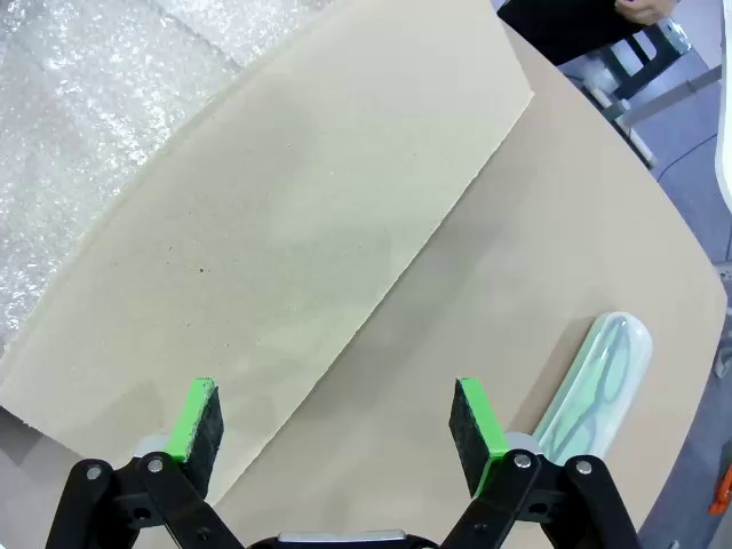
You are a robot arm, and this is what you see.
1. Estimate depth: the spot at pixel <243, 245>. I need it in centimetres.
16.6 cm
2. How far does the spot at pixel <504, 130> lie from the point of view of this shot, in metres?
0.249 m
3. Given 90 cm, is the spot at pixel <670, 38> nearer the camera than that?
no
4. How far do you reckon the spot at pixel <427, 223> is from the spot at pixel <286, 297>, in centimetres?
8.9 cm
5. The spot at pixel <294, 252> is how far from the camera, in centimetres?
18.2 cm
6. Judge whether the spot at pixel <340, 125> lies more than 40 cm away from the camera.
no
